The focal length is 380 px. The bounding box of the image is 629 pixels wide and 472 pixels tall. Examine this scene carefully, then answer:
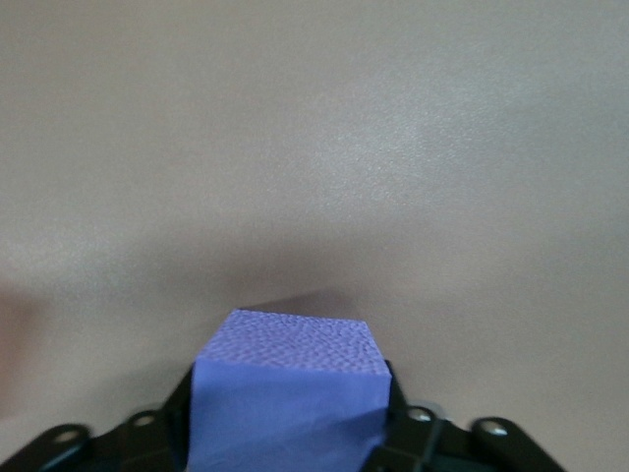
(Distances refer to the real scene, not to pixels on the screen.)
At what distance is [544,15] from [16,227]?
0.256 metres

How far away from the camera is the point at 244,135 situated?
0.555ft

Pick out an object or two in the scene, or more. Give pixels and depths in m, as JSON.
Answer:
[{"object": "purple block", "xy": [285, 399], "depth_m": 0.114}]

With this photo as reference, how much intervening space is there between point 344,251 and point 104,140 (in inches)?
4.68

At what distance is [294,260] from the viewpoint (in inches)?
6.81

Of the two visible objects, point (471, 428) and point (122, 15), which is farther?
point (122, 15)

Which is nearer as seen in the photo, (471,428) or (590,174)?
(471,428)

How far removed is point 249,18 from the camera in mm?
166

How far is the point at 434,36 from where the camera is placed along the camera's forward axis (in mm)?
167

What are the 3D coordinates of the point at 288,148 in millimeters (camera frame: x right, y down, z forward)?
(-13, -40, 170)

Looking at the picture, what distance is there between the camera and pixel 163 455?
0.290 ft

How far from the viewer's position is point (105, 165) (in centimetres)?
17.0

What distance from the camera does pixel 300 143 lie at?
0.170 m

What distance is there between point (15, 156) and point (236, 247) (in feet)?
0.353

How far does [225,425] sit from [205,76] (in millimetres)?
140

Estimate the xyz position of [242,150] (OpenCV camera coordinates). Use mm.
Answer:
(-33, -39, 170)

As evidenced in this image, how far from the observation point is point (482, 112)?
0.554 feet
